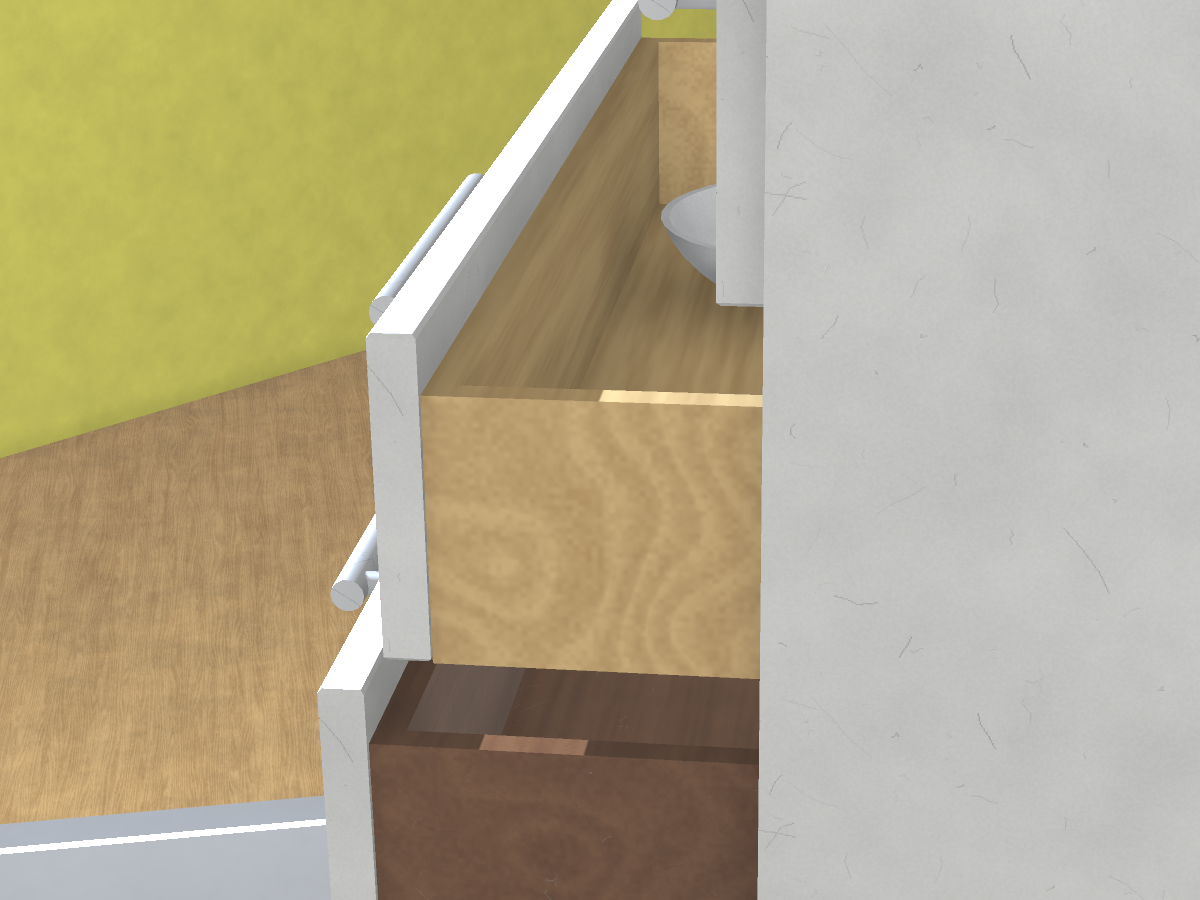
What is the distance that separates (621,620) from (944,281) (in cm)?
11.8

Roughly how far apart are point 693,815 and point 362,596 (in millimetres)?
186

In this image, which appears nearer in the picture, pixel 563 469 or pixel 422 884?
pixel 563 469

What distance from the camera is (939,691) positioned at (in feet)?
1.779

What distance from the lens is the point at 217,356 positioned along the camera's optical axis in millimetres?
3854

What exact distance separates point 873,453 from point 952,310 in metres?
0.038

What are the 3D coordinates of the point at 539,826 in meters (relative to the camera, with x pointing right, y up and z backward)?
(-0.015, -0.096, -0.584)

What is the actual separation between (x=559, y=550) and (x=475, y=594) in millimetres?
25

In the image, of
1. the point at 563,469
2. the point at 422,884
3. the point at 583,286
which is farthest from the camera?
the point at 583,286

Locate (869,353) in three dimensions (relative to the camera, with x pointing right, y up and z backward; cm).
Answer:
(6.0, 2.2, -51.4)

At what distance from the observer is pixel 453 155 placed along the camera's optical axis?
4100 millimetres

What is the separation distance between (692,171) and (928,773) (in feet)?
1.462

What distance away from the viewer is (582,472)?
547 mm

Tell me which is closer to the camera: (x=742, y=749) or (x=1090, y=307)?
(x=1090, y=307)

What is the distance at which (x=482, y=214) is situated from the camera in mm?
635

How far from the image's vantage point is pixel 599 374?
760 mm

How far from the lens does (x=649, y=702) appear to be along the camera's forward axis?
29.35 inches

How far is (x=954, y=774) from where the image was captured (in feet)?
1.804

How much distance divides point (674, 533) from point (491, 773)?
0.083 metres

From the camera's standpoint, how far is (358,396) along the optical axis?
385.1 cm

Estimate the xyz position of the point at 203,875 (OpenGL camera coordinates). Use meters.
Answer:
(-0.369, -0.396, -2.139)

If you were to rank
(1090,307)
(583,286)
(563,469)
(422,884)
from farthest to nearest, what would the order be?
(583,286)
(422,884)
(563,469)
(1090,307)

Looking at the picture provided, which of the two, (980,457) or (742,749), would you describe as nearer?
(980,457)
